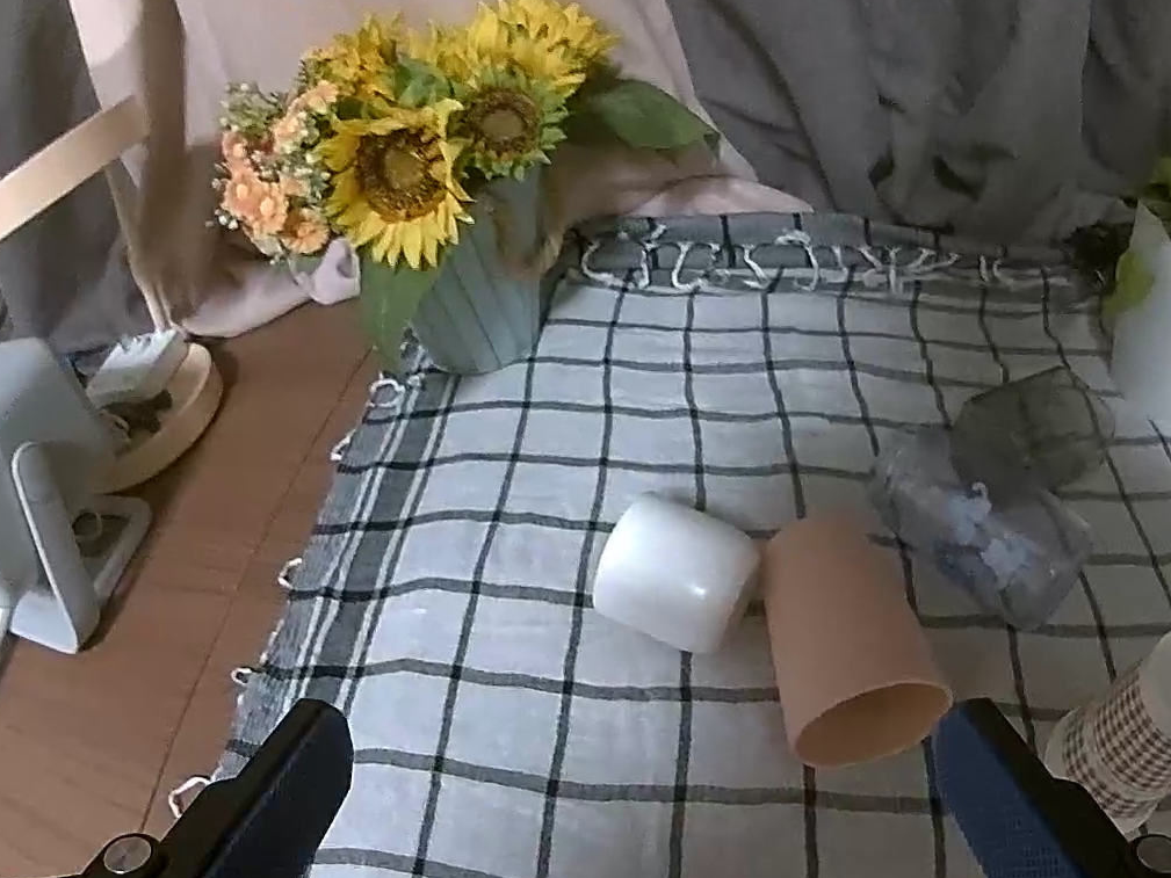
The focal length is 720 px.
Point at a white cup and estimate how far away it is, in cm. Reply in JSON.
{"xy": [678, 571], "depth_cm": 32.7}
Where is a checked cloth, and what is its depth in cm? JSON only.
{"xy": [606, 829], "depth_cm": 30.0}
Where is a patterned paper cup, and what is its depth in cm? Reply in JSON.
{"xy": [1148, 731], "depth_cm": 22.2}
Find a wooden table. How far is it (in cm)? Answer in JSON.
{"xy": [188, 528], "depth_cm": 46.0}
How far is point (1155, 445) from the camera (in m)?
0.428
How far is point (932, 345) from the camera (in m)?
0.518
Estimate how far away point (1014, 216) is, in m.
0.506
